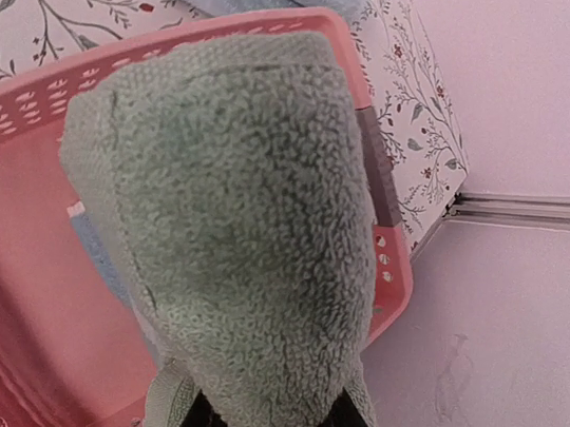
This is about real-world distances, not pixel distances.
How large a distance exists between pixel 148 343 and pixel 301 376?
19.1 cm

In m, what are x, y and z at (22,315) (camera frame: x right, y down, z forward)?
(-0.156, 0.064, 0.171)

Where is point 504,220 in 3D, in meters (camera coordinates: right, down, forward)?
(0.302, 0.013, 0.434)

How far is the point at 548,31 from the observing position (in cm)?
27.8

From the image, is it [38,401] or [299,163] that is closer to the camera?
[299,163]

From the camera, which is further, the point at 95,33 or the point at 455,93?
the point at 455,93

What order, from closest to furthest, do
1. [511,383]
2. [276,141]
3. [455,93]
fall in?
1. [276,141]
2. [511,383]
3. [455,93]

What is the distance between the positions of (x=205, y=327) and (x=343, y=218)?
32mm

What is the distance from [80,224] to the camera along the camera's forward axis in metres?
0.19

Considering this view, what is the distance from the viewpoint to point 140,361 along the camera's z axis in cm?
21.8

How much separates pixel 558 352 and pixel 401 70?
331 millimetres

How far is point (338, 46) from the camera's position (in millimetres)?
192

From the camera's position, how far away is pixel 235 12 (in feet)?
0.74

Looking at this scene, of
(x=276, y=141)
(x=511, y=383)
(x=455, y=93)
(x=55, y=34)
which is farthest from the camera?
(x=455, y=93)

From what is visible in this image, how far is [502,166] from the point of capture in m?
0.42

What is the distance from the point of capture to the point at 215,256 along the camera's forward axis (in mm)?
60

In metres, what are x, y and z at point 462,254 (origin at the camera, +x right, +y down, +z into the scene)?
(0.234, 0.056, 0.434)

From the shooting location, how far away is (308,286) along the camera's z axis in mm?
63

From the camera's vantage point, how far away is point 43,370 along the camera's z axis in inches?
7.01

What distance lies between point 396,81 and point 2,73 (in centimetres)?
35.1

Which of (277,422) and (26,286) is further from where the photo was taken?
(26,286)

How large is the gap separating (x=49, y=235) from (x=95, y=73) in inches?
4.18

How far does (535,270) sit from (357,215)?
404 millimetres
